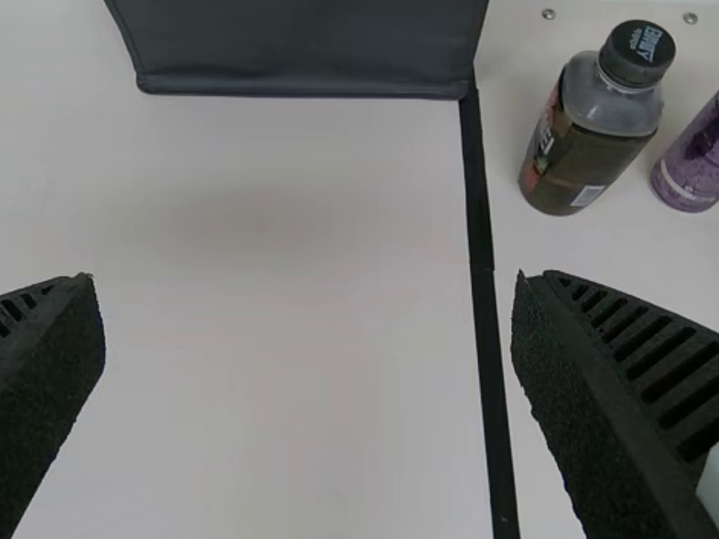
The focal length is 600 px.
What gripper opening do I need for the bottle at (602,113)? Looks like 6.8 cm.
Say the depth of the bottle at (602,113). It's about 38.2 cm away.
